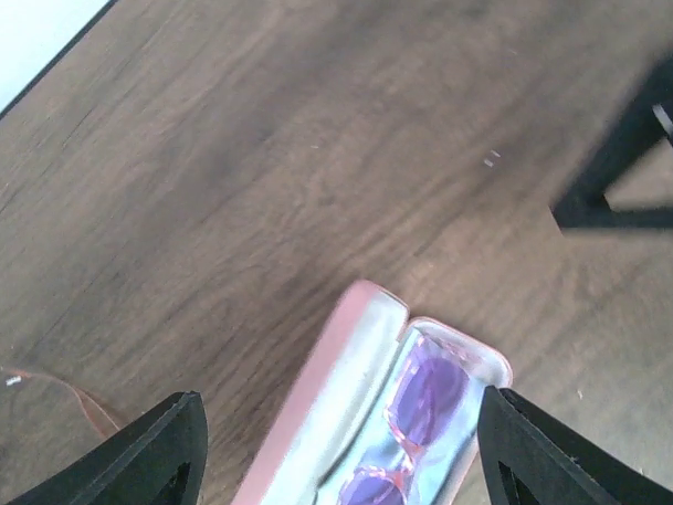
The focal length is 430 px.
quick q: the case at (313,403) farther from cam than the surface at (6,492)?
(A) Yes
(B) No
B
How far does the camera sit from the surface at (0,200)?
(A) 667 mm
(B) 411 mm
B
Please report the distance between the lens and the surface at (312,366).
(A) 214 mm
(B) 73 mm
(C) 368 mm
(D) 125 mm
A
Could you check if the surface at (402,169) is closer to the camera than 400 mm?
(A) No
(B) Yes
B
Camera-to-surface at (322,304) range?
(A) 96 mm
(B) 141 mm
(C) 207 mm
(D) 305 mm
D
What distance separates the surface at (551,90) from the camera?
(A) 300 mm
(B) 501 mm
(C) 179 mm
A
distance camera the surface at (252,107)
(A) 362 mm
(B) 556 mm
A
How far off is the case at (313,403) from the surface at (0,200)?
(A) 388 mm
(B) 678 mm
A
